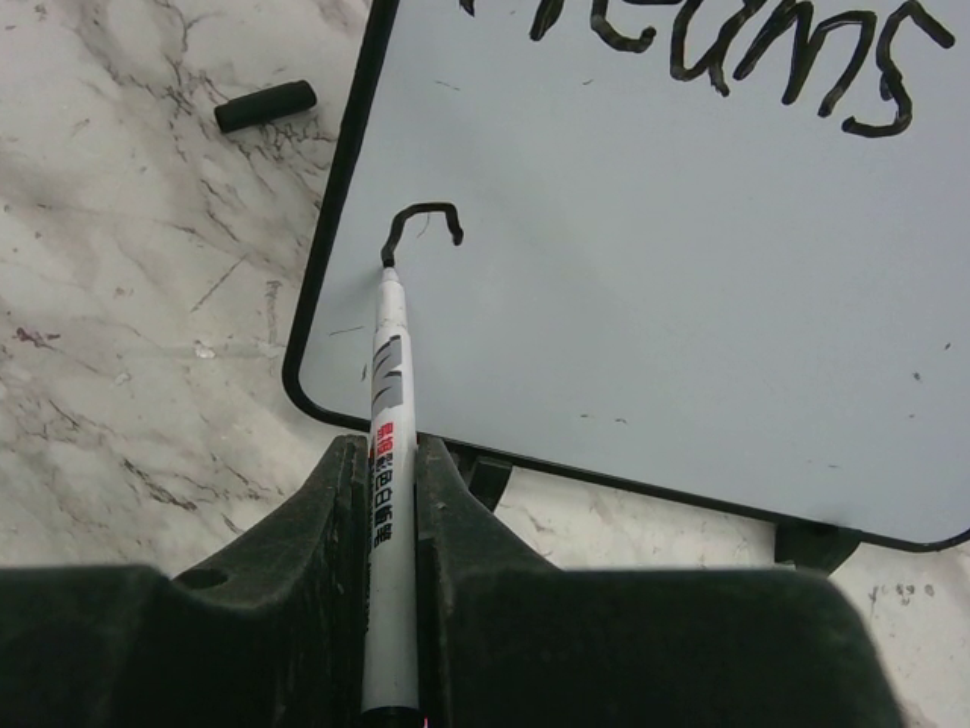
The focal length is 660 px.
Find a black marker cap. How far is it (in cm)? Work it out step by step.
Location: (284, 99)
Edge pixels: (216, 121), (313, 90)
Apparent span = sqrt((313 - 216)^2 + (121 - 90)^2) = 102 px
Actual span ≈ 4.3 cm
Distance = focal length * actual span / apparent span = 660 * 4.3 / 102 = 27.8 cm
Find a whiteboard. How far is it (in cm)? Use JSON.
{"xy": [734, 314], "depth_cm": 20.7}
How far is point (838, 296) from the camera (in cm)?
20.2
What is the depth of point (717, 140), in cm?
17.3
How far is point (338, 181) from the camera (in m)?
0.18
